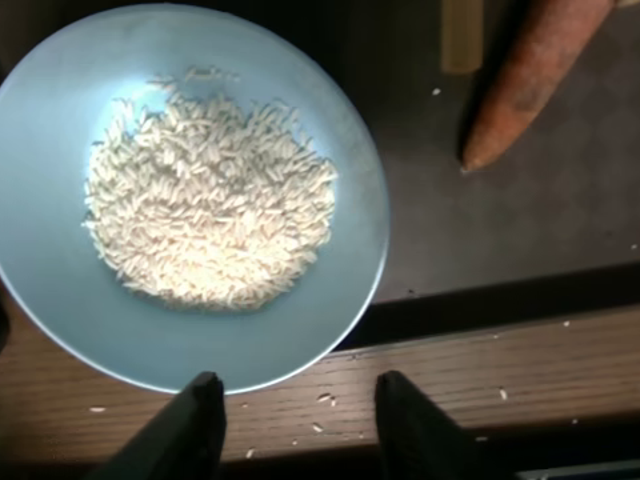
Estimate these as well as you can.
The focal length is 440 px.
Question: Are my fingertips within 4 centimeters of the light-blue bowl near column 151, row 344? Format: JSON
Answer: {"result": false}

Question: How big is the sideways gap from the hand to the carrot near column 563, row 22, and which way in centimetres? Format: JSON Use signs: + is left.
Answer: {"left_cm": -8.0}

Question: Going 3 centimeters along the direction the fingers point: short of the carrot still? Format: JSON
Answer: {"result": true}

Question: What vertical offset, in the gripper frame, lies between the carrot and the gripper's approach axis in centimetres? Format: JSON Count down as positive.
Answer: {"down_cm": -7.5}

